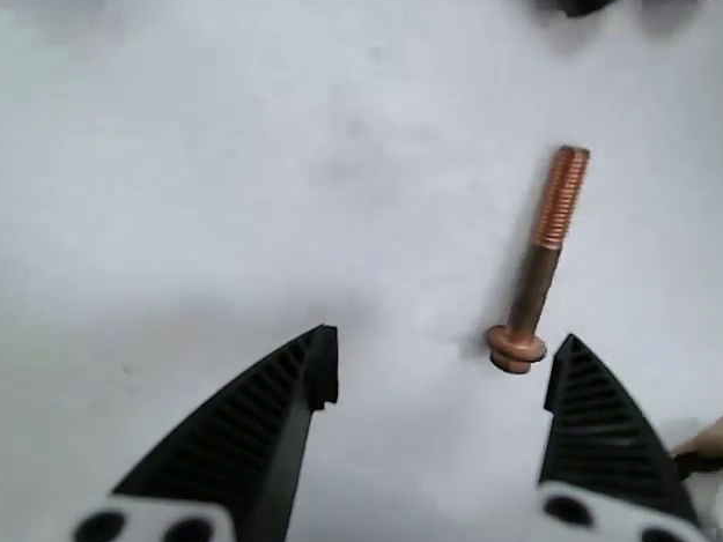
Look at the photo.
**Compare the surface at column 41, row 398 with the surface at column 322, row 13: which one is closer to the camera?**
The surface at column 322, row 13.

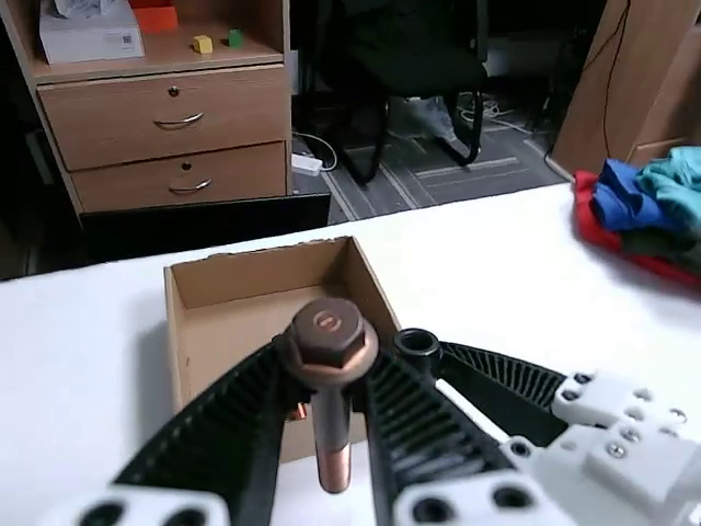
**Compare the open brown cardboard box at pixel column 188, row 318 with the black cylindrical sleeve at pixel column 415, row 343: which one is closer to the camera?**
The black cylindrical sleeve.

